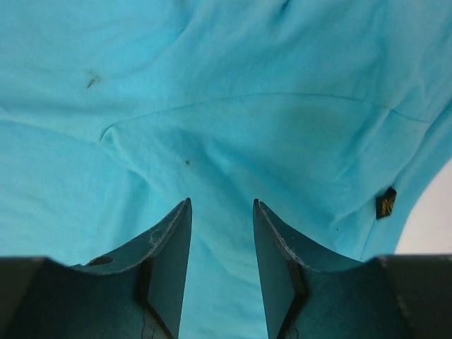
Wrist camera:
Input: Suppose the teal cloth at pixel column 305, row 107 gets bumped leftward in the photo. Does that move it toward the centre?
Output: yes
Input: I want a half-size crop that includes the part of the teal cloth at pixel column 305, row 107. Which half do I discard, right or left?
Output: left
